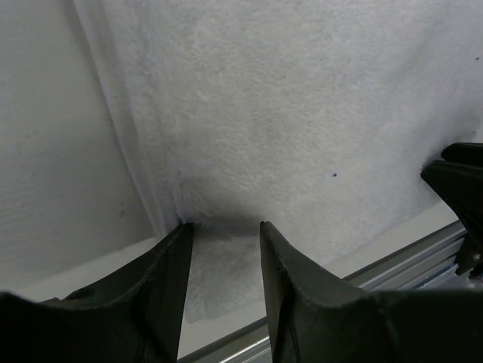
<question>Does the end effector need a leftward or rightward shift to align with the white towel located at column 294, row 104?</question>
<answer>Right.</answer>
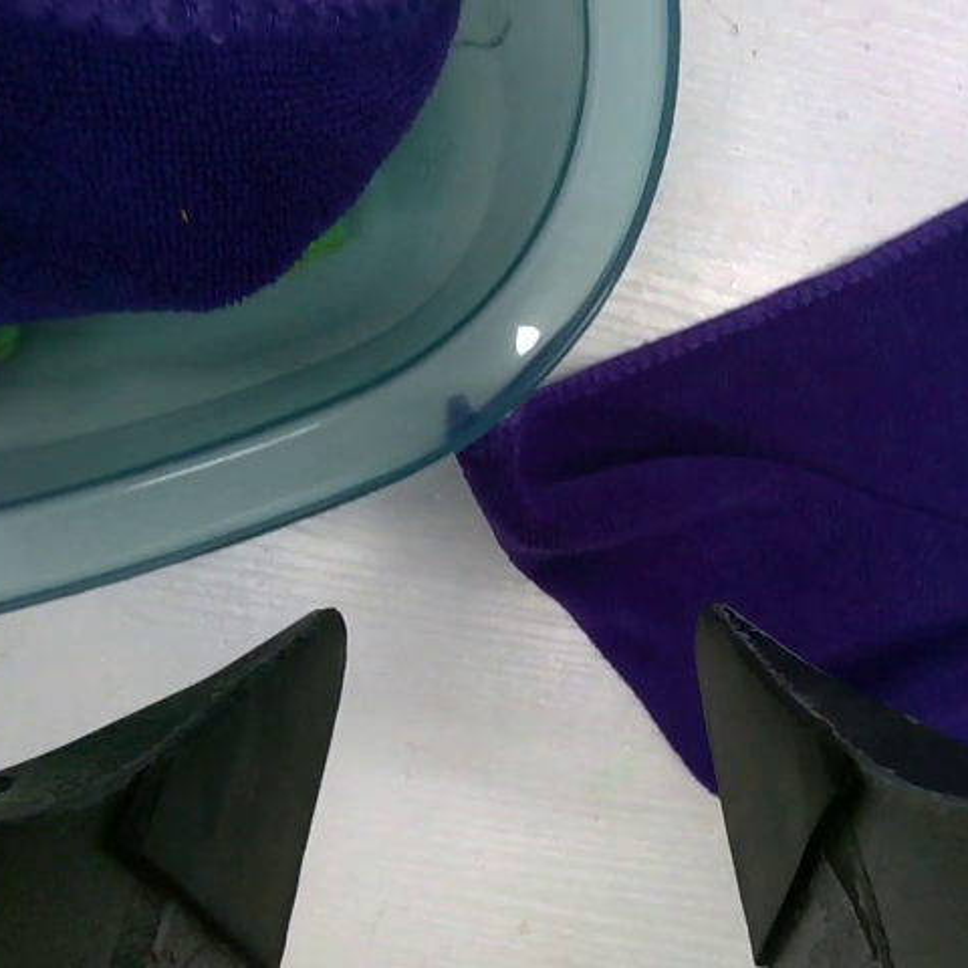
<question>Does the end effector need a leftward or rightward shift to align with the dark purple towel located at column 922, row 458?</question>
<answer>Right.</answer>
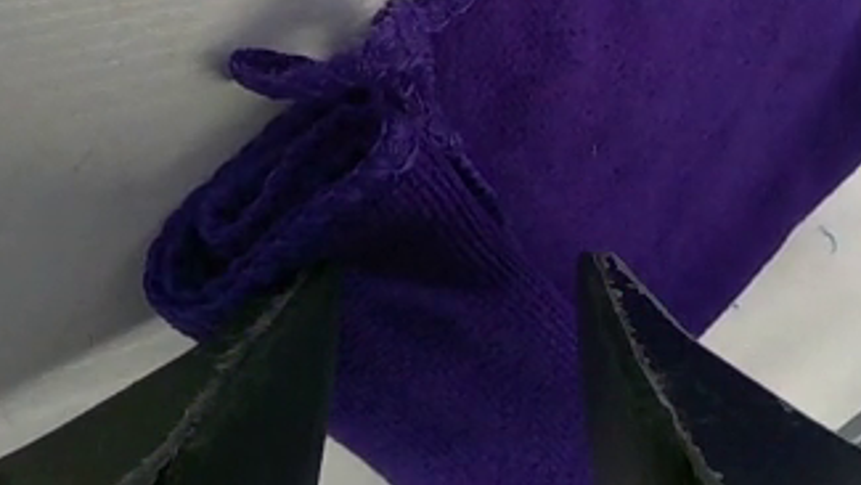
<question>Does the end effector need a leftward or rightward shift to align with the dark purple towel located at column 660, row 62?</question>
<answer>Right.</answer>
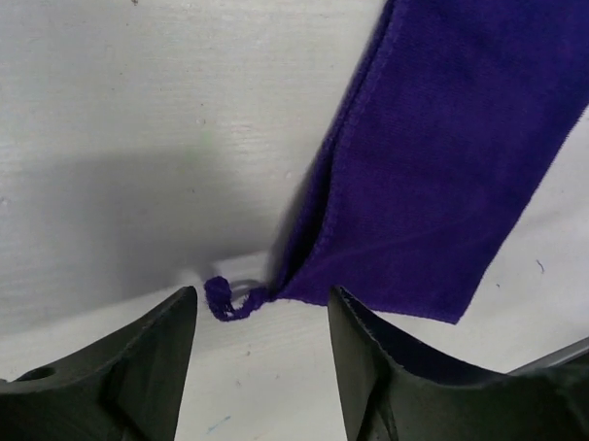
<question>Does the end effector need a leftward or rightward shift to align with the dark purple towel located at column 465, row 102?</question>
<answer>Right.</answer>
